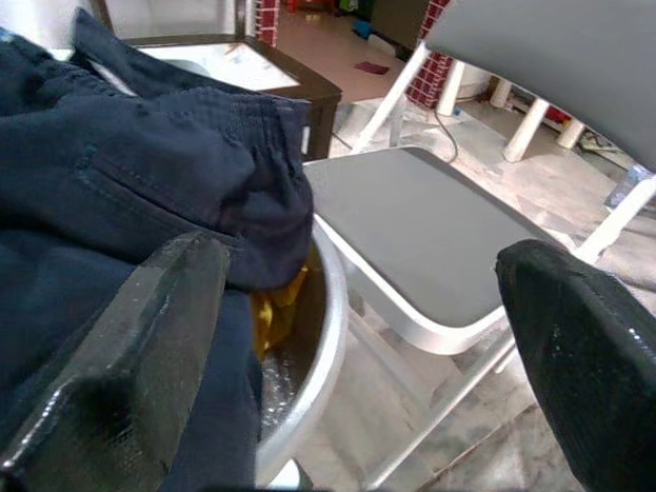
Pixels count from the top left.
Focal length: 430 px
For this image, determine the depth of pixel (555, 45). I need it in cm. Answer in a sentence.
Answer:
Pixel (555, 45) is at a depth of 60.1 centimetres.
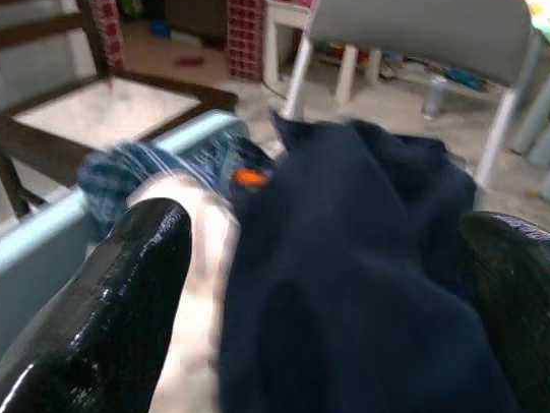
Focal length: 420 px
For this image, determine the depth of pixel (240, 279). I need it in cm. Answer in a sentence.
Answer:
Pixel (240, 279) is at a depth of 17.4 centimetres.
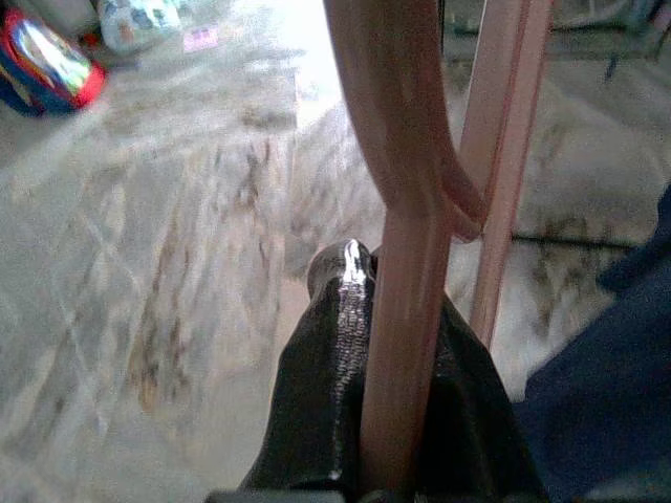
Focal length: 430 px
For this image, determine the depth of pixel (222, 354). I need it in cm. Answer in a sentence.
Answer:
Pixel (222, 354) is at a depth of 82.4 centimetres.
